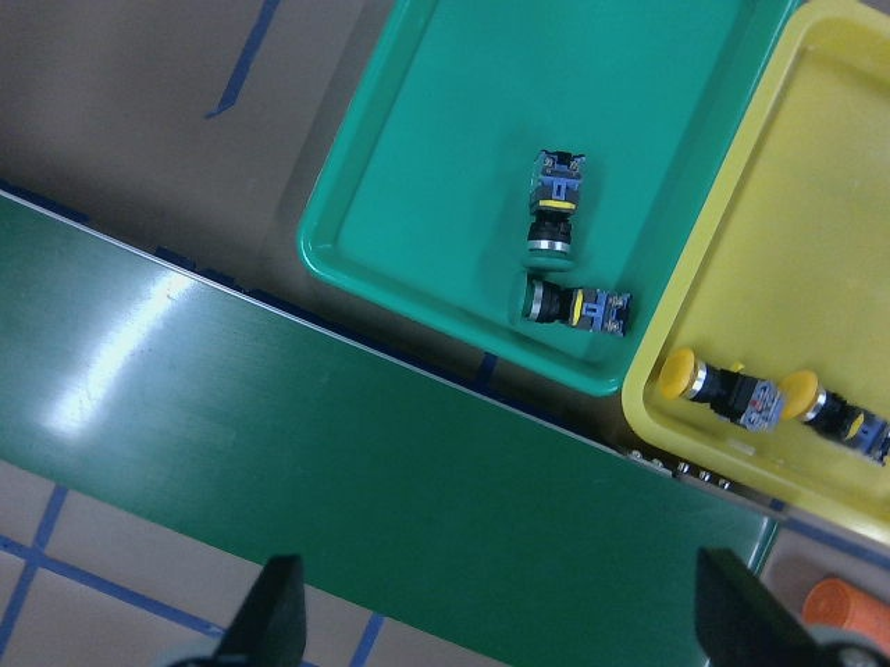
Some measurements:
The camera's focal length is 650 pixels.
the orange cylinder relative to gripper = 11 inches right / 7 inches down / 11 inches forward.
